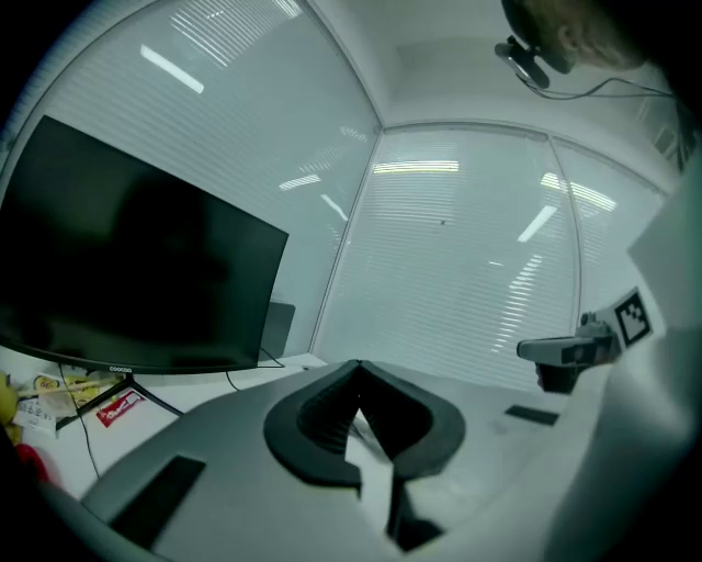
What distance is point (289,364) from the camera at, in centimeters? 62.8 cm
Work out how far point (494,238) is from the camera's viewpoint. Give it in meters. 0.570 m
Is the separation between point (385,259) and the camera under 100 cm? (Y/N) Y
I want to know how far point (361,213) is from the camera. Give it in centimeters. 89.8 cm
